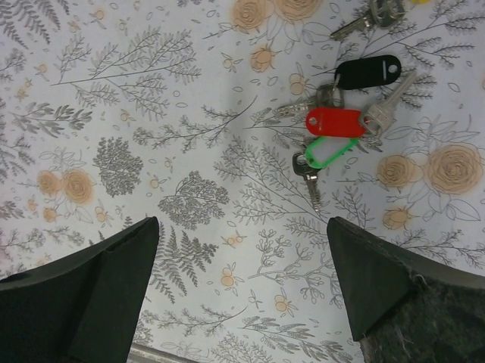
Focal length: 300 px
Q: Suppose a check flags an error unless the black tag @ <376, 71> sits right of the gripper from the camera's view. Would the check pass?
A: yes
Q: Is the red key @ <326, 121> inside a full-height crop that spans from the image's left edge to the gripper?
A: no
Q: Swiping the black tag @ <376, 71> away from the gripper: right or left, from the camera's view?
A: right
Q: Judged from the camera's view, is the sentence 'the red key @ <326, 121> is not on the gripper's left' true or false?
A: true
